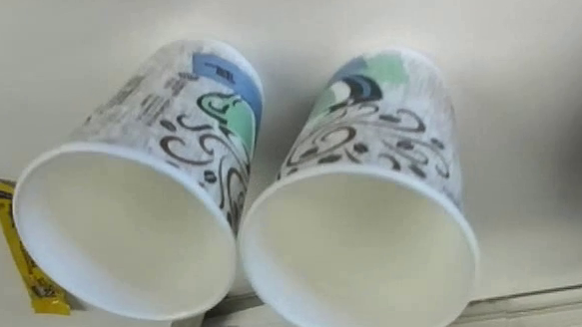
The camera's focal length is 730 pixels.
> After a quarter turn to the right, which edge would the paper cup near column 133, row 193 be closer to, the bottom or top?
Top
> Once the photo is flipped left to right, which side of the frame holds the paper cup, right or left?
Right
